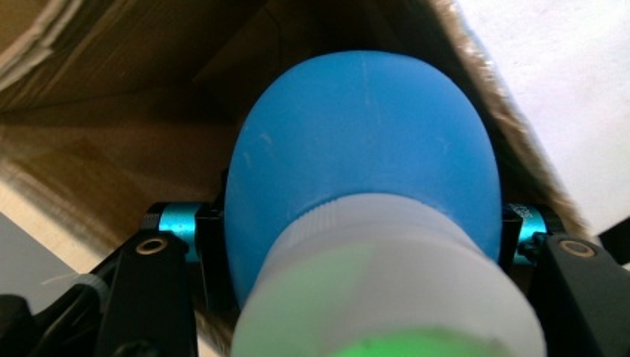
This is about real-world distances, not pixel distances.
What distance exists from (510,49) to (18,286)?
17.90 inches

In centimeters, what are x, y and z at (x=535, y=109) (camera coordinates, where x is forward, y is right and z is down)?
(23.0, 15.8, -5.0)

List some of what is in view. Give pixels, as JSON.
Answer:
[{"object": "blue bottle", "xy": [361, 171]}]

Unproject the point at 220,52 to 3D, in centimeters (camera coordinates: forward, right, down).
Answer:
(21.6, -6.4, -8.5)

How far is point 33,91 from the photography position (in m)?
0.085

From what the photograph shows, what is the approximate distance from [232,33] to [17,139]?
0.492 feet

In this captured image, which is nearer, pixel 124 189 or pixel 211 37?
pixel 124 189

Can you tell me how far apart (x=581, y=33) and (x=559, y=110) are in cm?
5.1

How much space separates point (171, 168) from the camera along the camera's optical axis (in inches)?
5.26

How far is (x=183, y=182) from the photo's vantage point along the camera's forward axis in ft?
0.441

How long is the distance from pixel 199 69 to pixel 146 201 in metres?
0.132

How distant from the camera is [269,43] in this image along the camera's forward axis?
21.6 centimetres

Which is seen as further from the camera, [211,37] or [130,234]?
[211,37]

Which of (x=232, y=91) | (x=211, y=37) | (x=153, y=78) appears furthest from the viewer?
(x=232, y=91)

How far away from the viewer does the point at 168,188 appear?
4.94 inches

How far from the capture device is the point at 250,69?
221 mm

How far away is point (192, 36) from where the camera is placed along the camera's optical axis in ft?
0.495

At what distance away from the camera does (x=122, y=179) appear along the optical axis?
107mm
